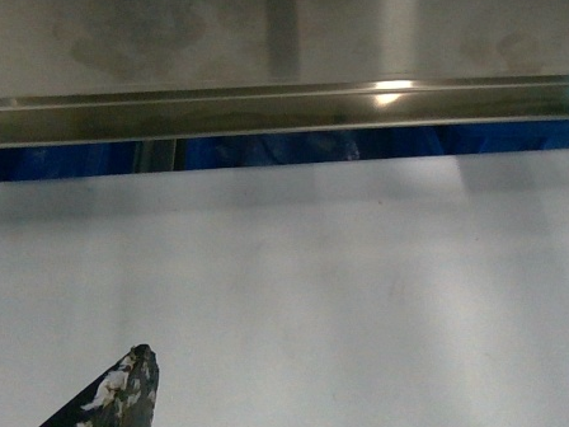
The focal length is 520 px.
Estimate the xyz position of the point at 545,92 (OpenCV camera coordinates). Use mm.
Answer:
(140, -66, 270)

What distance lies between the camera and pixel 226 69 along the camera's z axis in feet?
0.81

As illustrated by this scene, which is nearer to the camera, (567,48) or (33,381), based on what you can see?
(567,48)

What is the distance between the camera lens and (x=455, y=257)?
0.33 metres

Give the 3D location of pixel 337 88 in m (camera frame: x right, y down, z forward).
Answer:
(0.027, -0.064, 0.268)

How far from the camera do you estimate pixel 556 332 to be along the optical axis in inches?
11.81

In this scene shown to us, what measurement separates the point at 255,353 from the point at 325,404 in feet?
0.16

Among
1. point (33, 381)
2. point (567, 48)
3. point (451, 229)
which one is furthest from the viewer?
point (451, 229)

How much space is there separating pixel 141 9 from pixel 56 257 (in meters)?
0.17

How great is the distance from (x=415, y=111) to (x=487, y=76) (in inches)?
1.62

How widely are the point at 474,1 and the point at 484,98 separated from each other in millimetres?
64

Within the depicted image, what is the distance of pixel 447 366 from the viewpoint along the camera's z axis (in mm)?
290

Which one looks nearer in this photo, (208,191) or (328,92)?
(328,92)

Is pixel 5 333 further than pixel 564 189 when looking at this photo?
No

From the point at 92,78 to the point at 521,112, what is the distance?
222 millimetres

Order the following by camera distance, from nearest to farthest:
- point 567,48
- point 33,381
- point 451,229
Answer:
1. point 567,48
2. point 33,381
3. point 451,229

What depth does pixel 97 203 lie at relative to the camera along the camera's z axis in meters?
0.35

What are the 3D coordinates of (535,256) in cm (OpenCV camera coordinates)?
(16.7, 2.8, 32.9)

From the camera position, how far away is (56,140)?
27.1 cm

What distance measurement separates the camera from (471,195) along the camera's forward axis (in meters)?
0.35

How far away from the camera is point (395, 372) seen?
0.29 metres

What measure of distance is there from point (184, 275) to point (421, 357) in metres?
0.15

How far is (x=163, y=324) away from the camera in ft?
1.00
